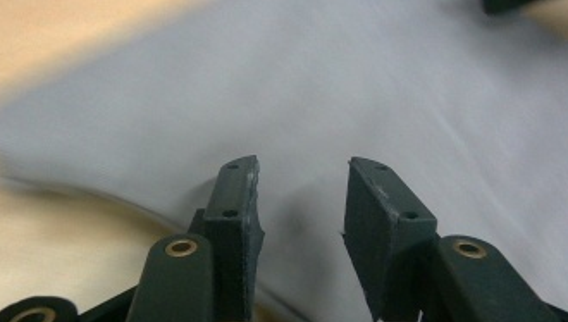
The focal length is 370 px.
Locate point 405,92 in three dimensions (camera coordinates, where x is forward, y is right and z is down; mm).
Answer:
(182, 58, -33)

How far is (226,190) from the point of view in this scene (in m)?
0.086

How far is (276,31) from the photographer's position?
190mm

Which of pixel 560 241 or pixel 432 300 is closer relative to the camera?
pixel 432 300

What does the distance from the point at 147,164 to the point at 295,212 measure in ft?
0.187

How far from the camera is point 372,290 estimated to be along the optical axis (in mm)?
82

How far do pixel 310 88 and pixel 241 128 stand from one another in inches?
1.58

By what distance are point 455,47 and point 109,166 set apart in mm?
187

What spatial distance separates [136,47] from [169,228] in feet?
0.322

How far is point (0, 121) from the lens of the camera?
0.442 feet

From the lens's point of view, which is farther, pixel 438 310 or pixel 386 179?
pixel 386 179

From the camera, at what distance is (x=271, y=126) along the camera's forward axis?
0.156m

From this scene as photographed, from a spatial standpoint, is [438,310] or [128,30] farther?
[128,30]

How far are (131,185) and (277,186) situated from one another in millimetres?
52

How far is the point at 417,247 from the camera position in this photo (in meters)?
0.073

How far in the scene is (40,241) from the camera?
4.44 inches

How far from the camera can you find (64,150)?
5.21 inches

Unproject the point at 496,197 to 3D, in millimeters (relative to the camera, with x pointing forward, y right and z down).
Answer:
(156, 87, 15)

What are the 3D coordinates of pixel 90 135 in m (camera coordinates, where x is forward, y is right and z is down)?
(0.138, -0.073, -0.010)

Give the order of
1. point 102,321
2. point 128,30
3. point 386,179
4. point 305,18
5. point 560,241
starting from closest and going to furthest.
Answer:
1. point 102,321
2. point 386,179
3. point 560,241
4. point 128,30
5. point 305,18

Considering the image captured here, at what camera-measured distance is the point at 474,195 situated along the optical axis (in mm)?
154

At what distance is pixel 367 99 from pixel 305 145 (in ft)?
0.141

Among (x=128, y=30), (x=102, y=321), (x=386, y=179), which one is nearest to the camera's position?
(x=102, y=321)
